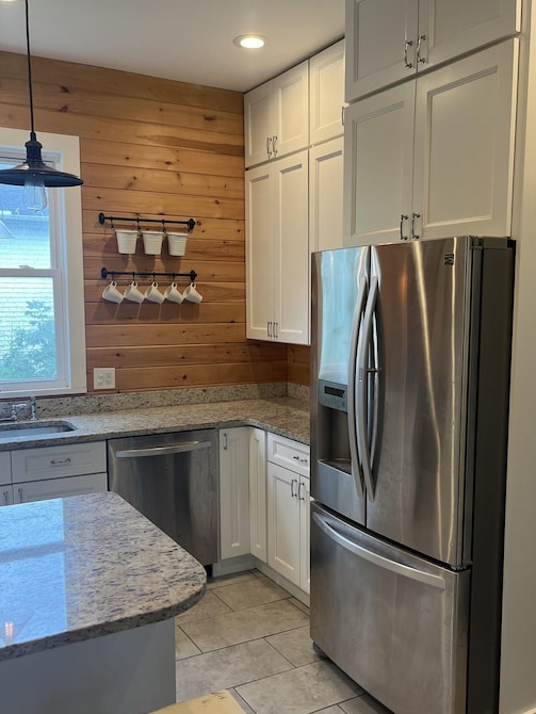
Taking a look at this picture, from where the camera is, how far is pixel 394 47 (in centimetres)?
234

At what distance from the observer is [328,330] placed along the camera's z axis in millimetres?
2460

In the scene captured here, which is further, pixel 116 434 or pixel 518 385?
pixel 116 434

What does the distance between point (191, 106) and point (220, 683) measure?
2852 mm

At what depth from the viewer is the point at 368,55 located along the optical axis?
2471 millimetres

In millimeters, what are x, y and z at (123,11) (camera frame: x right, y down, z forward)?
(-587, -1401, 2777)

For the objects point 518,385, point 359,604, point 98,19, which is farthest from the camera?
point 98,19

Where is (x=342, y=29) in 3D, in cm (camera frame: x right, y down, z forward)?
(32, -140, 292)

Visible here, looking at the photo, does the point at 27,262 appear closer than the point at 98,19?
No

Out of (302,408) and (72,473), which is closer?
(72,473)

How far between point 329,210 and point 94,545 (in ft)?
6.62

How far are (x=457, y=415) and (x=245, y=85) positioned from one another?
99.0 inches

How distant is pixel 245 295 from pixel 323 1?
1652mm

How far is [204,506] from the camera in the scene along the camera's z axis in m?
3.32

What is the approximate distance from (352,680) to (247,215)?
2466 mm

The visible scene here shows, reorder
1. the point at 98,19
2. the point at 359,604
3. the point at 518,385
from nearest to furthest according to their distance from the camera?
the point at 518,385 < the point at 359,604 < the point at 98,19

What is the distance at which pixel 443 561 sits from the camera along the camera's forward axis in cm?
199

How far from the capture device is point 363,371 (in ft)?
7.28

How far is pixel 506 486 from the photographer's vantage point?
2.01 metres

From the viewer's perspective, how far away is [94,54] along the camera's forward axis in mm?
3267

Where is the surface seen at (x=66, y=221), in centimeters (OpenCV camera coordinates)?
(-101, -68, 341)

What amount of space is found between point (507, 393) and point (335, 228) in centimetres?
133

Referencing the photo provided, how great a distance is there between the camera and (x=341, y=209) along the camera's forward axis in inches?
119
